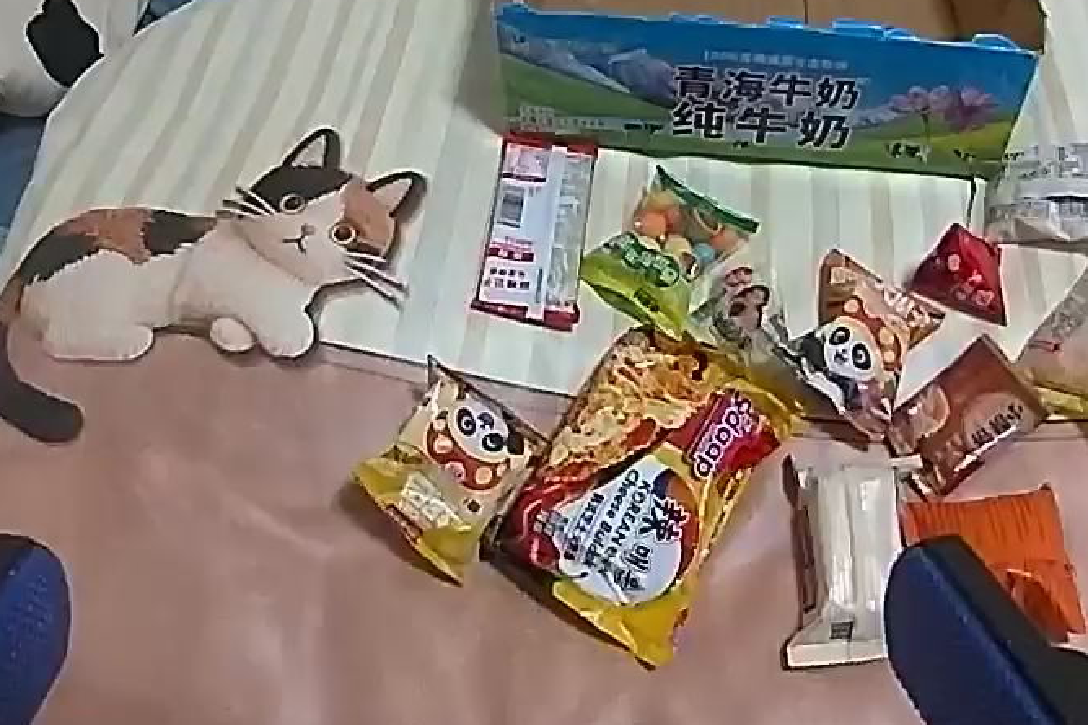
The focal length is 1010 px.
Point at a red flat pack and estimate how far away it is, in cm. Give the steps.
Position in the image: (530, 228)
Opposite edges: (488, 229), (585, 240)
Apparent size = √((585 − 488)² + (240 − 229)²) = 98 px
Real size ≈ 5.7 cm
Distance = focal length × real size ÷ apparent size = 1010 × 5.7 ÷ 98 = 58.7 cm
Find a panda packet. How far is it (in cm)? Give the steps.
Position in the image: (447, 468)
Opposite edges: (401, 536), (498, 403)
Apparent size = √((498 − 401)² + (536 − 403)²) = 165 px
Real size ≈ 8.5 cm
Distance = focal length × real size ÷ apparent size = 1010 × 8.5 ÷ 165 = 52.0 cm
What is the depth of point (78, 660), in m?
0.46
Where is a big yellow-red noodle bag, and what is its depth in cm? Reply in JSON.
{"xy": [636, 496], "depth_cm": 48.9}
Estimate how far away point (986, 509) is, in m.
0.46
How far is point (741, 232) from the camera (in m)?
0.58
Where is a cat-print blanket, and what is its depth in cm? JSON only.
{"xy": [219, 657], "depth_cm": 46.3}
